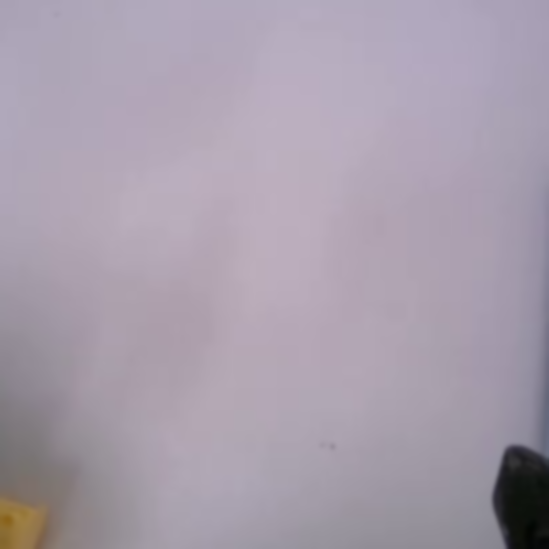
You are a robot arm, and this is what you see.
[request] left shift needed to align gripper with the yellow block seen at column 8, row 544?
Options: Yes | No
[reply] Yes
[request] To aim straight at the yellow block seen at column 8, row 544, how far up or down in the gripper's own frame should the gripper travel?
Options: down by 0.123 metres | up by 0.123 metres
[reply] down by 0.123 metres
